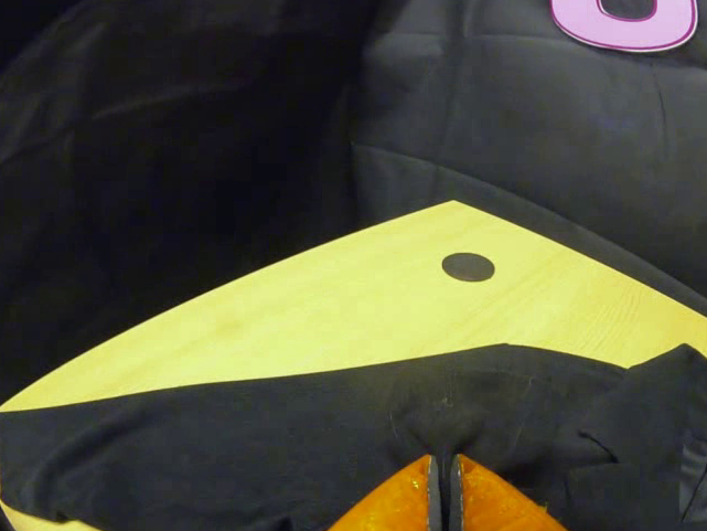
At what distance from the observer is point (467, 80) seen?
537 mm

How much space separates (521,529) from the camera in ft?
0.211

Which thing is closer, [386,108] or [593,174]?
[593,174]

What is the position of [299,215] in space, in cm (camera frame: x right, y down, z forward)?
(-15.3, -16.0, 100.7)

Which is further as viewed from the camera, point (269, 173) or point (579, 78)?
point (269, 173)

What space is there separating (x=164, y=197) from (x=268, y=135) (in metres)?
0.308

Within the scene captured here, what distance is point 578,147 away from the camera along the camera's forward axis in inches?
17.90

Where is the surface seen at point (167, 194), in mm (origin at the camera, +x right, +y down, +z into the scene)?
(-424, -195, 730)

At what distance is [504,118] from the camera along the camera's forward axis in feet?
1.702

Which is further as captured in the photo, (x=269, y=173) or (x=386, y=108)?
(x=269, y=173)

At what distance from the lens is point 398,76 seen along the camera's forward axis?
0.644 metres

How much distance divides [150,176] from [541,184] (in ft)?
2.470

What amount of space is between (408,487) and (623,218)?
0.543 meters

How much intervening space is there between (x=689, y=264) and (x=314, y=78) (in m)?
0.920

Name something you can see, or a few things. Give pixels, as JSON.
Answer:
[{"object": "yellow wooden table", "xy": [357, 307]}]

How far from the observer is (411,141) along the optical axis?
67.5cm

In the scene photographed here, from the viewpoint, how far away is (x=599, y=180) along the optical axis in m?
0.450

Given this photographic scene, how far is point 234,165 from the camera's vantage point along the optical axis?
83.8 cm
